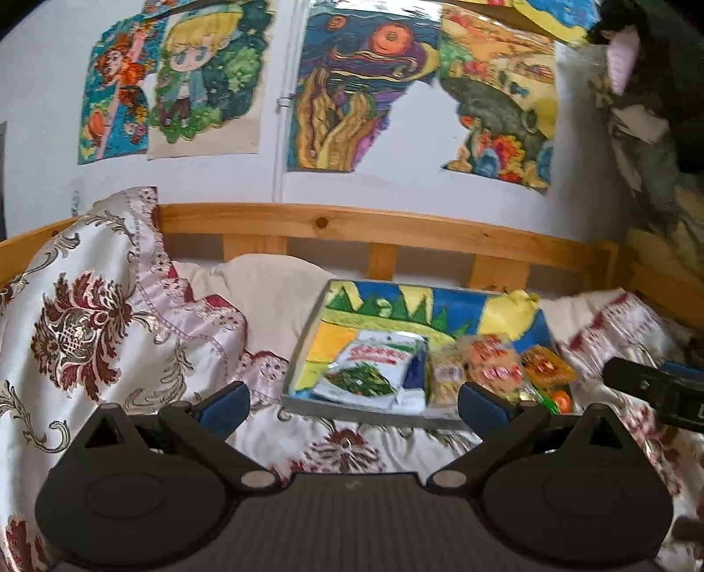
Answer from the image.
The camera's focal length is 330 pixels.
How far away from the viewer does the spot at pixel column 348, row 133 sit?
about 53.5 centimeters

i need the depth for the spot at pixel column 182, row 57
about 45.7 centimeters

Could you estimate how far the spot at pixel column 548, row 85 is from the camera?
about 46.9 centimeters

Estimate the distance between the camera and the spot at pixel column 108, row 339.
about 30.8 centimeters

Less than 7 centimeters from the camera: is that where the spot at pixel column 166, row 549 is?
yes

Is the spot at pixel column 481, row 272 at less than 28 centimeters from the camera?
no

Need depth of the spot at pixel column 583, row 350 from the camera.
about 40.2 centimeters

